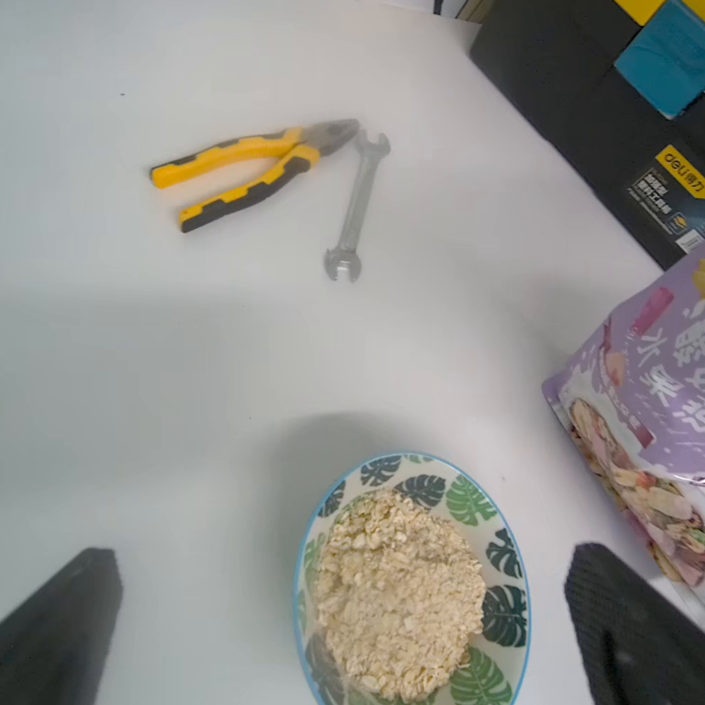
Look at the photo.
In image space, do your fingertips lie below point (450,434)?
Yes.
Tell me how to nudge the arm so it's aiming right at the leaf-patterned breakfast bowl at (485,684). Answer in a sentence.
Adjust 2.7 inches right and 6.8 inches down.
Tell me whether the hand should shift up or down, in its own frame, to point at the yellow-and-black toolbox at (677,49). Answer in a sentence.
Go up.
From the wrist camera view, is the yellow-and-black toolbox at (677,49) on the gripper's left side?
No
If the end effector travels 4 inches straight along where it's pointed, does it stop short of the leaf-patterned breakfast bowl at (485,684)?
No
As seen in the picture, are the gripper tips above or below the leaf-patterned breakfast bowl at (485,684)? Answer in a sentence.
The gripper tips appear above the leaf-patterned breakfast bowl at (485,684) in the picture.
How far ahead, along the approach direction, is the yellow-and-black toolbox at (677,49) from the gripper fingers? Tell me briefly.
13.3 inches in the pointing direction.
